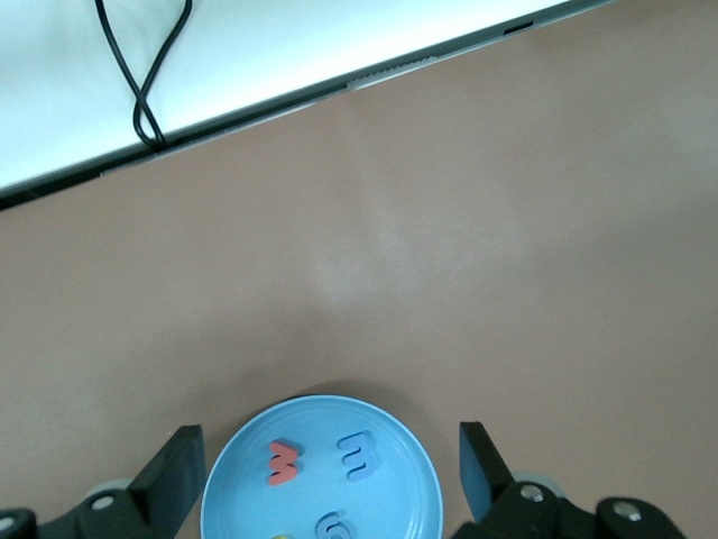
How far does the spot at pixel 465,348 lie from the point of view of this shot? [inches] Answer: 15.4 in
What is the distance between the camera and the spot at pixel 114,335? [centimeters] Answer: 37.6 cm
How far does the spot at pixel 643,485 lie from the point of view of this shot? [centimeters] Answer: 39.2 cm
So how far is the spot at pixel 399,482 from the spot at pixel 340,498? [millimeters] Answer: 53 mm
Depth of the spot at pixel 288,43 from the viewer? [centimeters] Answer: 40.2 cm
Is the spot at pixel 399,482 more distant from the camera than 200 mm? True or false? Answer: true
